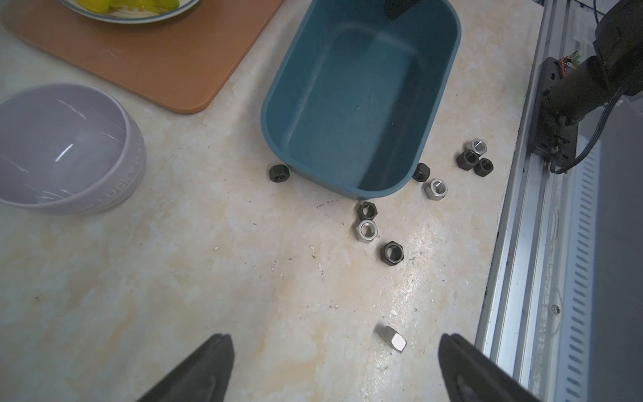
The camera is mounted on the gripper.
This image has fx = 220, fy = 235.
### How far into the scene is the bowl at <72, 145>, counting from the camera (inches)?
8.7

### How much should the end effector move right or left, up or down, and forward or back to get to the small black nut at <280, 173> (inches)?
left: 2.2 / up: 0.4 / forward: 7.3

### What is the separation between the fingertips and the silver nut at <367, 228> (inches)?
7.1

### Relative to the gripper, how far over to the left or right is the bowl at <72, 145> (inches)?
left: 9.9

### Gripper frame: the bowl at <72, 145>'s up/down offset from the tool axis (inches)?
up: 1.7

